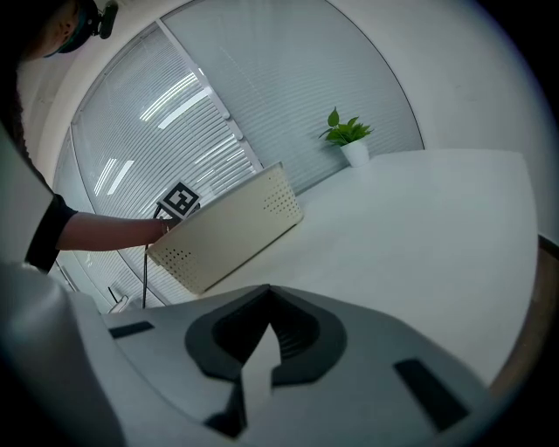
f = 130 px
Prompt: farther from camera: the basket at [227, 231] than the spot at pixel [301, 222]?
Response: Nope.

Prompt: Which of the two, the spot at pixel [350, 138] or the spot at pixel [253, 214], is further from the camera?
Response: I'd go with the spot at pixel [350, 138].

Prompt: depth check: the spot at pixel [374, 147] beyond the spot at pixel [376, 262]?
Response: Yep.

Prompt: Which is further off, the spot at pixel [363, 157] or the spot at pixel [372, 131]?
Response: It would be the spot at pixel [372, 131].

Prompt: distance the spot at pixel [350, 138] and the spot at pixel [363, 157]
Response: 3.6 inches or so.

